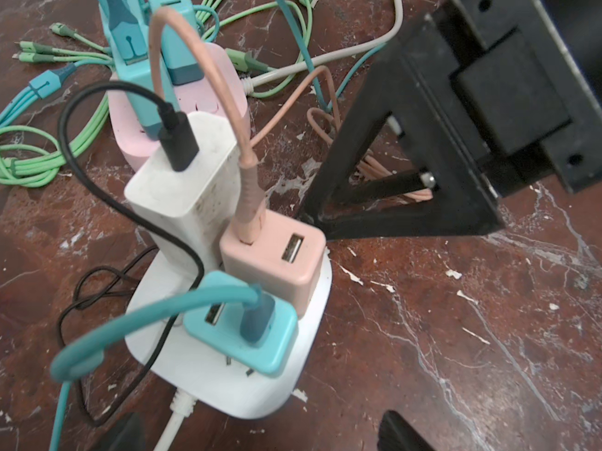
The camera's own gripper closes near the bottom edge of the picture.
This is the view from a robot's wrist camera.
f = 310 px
The left/right displacement of the white plug seen at (x=188, y=200) relative to the tool tip is 27 mm to the left.
For the TCP to aim directly at the teal plug seen at (x=252, y=333), the required in-plane correction is 2 mm to the left and 22 mm up.
Along the gripper's pointing direction, the teal plug seen at (x=252, y=333) lies ahead of the fingertips by 16 mm.
On the wrist cam picture, the white plug seen at (x=188, y=200) is away from where the fingers aim, vertically, by 50 mm up.
